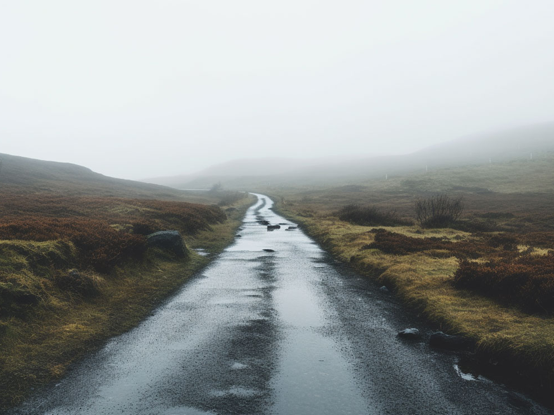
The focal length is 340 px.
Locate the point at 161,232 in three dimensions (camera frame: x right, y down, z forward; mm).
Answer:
(-7176, 1583, 20398)

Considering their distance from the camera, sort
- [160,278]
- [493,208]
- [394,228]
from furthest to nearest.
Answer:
[493,208], [394,228], [160,278]

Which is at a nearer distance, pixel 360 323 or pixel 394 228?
pixel 360 323

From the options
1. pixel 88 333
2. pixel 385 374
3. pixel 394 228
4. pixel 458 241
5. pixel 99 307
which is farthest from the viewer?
pixel 394 228

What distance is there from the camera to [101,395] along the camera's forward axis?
22.3ft

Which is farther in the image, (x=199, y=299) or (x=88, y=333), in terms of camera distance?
(x=199, y=299)

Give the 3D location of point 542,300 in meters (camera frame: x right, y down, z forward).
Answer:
(8.22, 2.91, 10.82)

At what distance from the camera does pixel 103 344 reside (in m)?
9.25

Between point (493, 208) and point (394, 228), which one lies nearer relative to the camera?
point (394, 228)

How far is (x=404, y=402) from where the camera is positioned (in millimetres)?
6833

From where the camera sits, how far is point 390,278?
1619 centimetres

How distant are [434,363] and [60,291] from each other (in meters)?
12.2

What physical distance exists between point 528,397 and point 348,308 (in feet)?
19.7

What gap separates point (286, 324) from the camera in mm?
10970

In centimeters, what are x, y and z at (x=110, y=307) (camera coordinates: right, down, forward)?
(-614, 369, 1209)

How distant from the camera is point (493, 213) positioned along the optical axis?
137ft

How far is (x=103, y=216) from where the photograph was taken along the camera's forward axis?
26.7m

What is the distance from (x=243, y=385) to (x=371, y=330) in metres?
4.98

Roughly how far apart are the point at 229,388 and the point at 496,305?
9660 millimetres

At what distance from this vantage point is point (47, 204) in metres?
29.2

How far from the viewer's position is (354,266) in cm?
1978

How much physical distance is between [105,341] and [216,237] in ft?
68.0

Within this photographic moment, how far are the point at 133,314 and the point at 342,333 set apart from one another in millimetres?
7194
